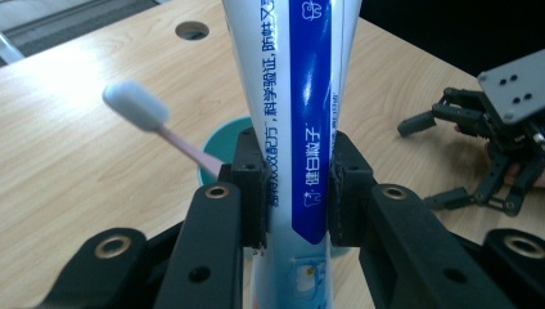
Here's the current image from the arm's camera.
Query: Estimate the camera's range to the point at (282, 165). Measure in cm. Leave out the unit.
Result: 8.2
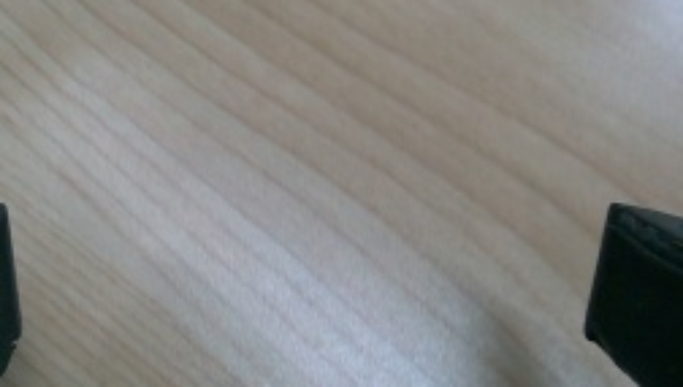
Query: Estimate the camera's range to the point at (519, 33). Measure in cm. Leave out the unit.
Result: 15.5
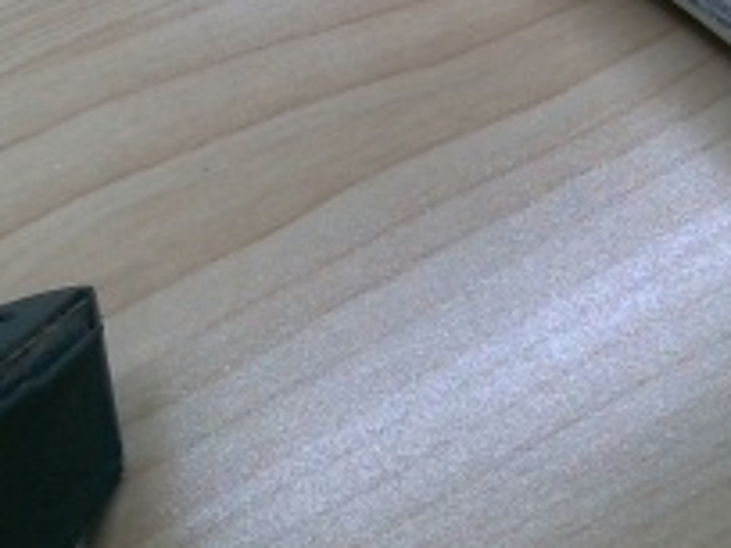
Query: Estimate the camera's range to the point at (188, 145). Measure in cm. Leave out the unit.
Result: 12.1
